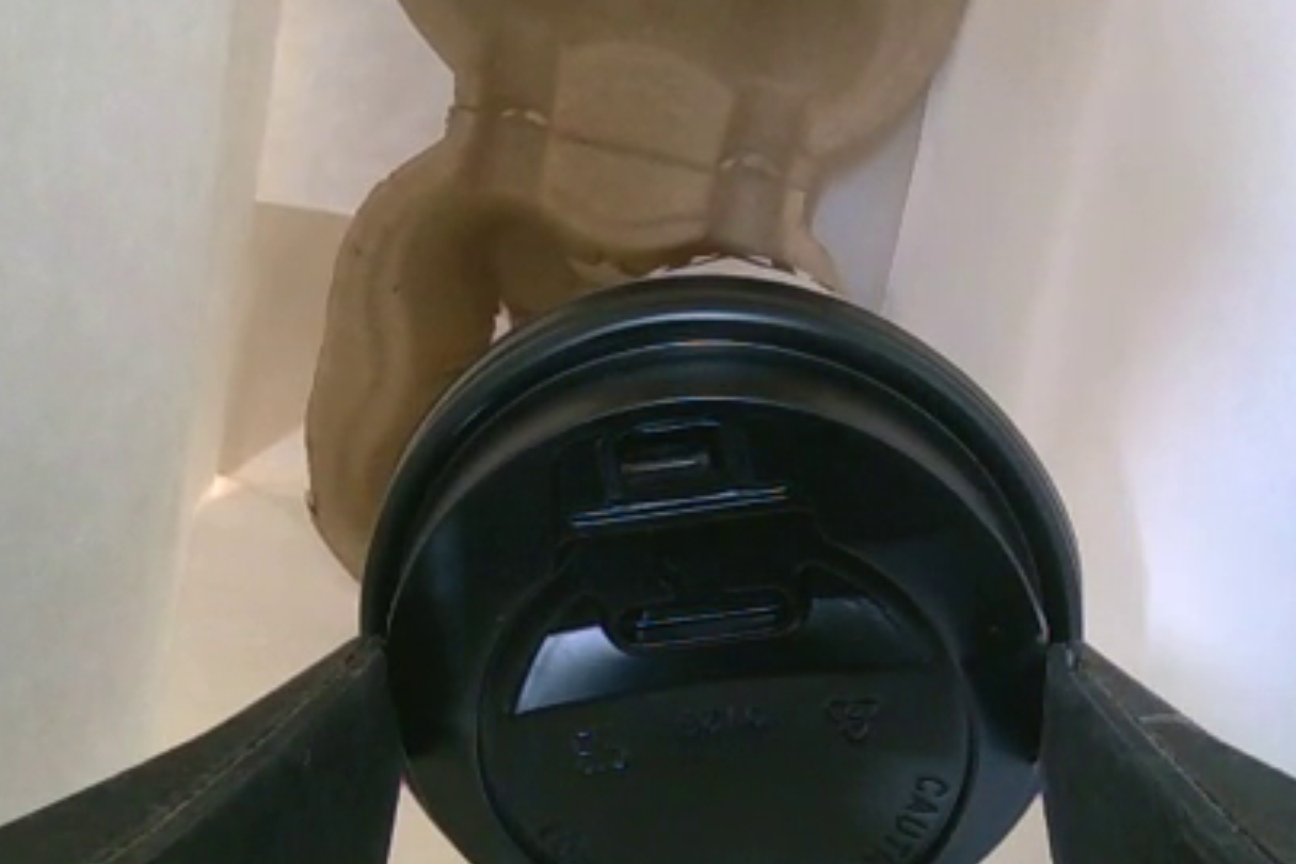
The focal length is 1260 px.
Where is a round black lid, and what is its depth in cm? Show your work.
Position in the image: (724, 571)
Edge pixels: (379, 531), (1039, 703)
Size in pixels = sqrt((1039 - 379)^2 + (703 - 531)^2) = 682 px
Real size: about 7.6 cm
Depth = focal length * real size / size in pixels = 1260 * 7.6 / 682 = 14.0 cm
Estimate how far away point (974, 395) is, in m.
0.140
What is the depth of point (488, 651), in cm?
13.5
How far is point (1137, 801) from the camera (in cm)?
10.7
